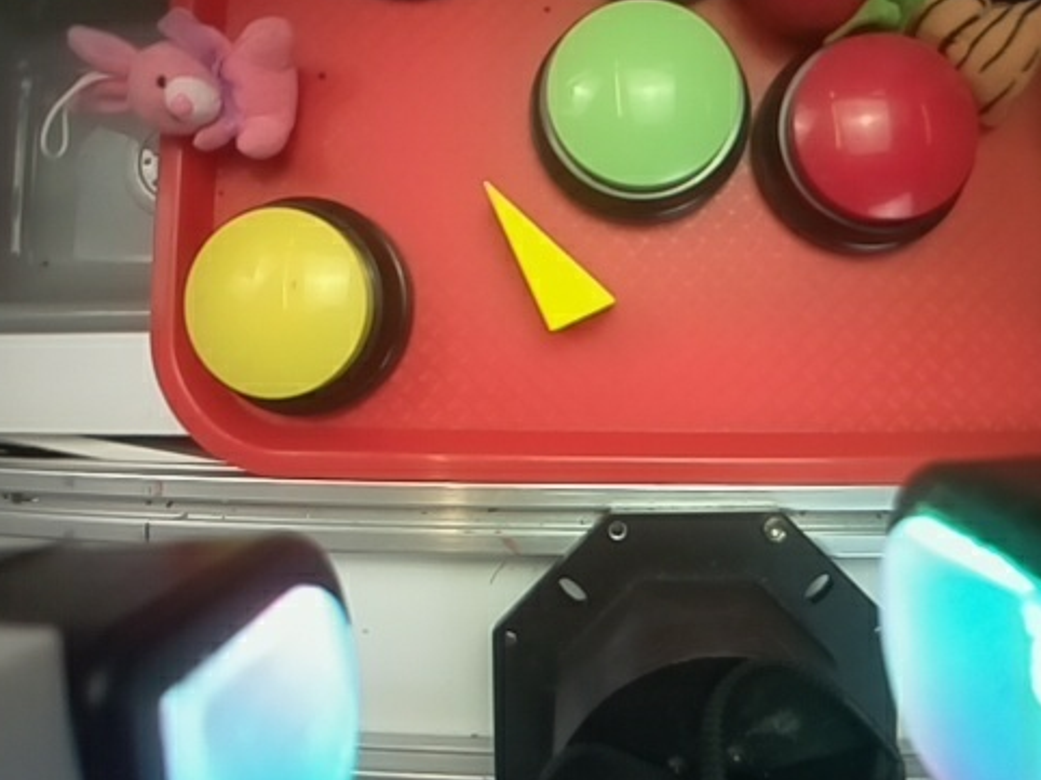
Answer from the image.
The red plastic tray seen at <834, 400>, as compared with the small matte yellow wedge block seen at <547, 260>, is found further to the right in the image.
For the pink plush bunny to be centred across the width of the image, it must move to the right.
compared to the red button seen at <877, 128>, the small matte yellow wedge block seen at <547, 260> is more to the left in this shot.
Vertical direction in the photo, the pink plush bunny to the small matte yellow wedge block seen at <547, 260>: down.
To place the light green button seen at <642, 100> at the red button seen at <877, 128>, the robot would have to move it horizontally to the right in the image.
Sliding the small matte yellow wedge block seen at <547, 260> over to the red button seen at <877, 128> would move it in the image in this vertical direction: up.
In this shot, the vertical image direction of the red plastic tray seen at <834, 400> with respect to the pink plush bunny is down.
